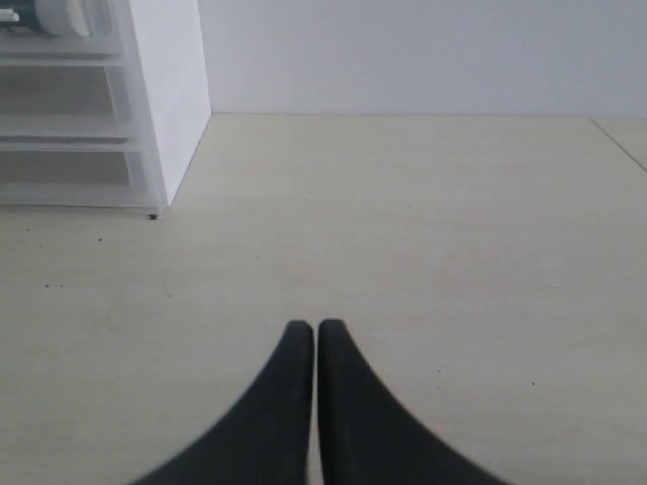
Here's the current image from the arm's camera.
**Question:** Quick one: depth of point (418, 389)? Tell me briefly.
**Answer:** Approximately 315 millimeters.

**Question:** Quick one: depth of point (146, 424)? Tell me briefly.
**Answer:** Approximately 294 millimeters.

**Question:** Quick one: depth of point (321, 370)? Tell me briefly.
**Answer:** Approximately 97 millimeters.

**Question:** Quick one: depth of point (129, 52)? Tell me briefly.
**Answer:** Approximately 395 millimeters.

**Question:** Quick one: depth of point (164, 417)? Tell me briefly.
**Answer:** Approximately 297 millimeters.

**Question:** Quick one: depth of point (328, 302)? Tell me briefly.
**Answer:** Approximately 378 millimeters.

